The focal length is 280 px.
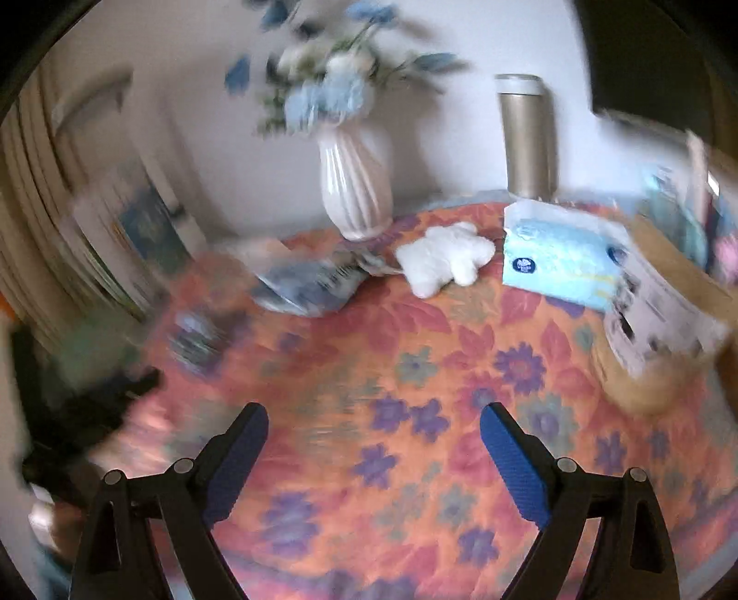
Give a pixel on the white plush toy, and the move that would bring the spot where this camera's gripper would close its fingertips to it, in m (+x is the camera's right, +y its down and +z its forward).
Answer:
(442,259), offset (0.064, -0.100, 0.125)

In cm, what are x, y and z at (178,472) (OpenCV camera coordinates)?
(-5.5, 4.1, 5.9)

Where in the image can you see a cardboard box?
[668,300]

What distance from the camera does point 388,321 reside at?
0.257 m

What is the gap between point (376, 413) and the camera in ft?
0.654

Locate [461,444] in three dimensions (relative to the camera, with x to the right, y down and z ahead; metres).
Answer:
(0.058, 0.076, 0.168)

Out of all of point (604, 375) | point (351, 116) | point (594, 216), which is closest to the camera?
point (604, 375)

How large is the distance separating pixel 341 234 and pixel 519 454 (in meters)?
0.378

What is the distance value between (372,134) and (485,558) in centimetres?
50.2

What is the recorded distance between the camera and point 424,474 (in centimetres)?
16.1

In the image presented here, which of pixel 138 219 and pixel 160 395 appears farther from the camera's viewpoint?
pixel 138 219

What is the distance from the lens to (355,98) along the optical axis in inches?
9.10

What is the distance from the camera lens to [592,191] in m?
0.339

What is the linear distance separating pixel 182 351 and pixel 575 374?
0.393 metres

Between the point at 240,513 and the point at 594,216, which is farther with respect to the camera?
the point at 594,216

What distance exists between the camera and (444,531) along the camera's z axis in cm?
13.2

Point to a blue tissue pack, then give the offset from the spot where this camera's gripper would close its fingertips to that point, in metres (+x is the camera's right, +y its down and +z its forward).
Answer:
[562, 263], offset (0.155, -0.089, 0.063)

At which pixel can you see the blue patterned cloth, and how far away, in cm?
(309, 282), 26.1 cm

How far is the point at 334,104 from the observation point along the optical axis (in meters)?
0.235

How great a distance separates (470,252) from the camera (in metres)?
0.246

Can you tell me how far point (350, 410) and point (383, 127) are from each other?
397mm
